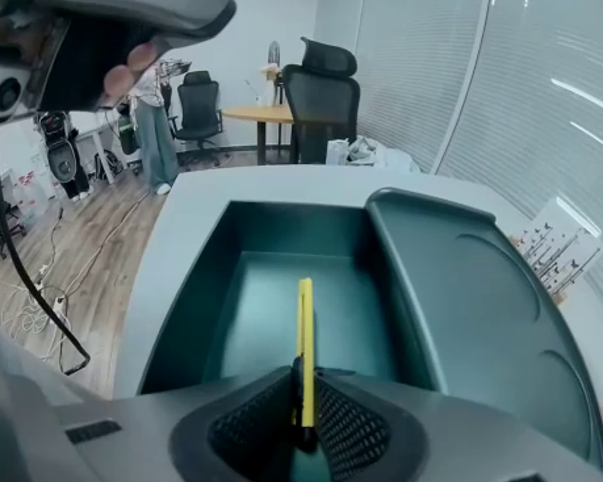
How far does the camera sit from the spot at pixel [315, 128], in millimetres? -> By my estimate, the spot at pixel [315, 128] is 925 mm from the camera.
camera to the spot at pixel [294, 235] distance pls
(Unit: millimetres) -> The estimated depth of the spot at pixel [294, 235] from the camera is 178 mm.
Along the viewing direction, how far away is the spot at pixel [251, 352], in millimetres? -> The camera sees the spot at pixel [251, 352] at a depth of 120 mm.
